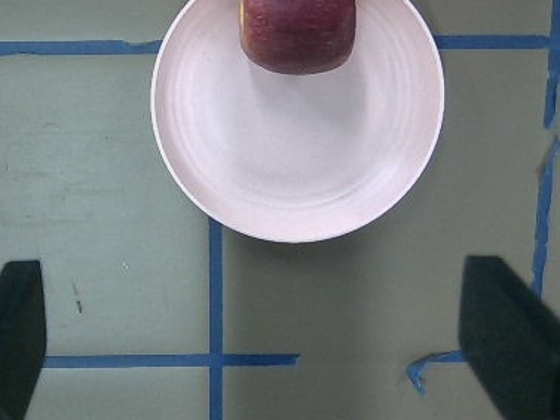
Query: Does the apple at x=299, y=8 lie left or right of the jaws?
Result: Right
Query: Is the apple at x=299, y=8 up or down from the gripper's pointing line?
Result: Up
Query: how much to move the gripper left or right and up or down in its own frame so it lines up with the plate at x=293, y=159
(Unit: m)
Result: Right 0.047 meters; down 0.066 meters
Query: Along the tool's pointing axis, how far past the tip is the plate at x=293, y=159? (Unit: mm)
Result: 330 millimeters
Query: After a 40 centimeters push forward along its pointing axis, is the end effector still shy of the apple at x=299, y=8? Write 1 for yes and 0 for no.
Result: 0
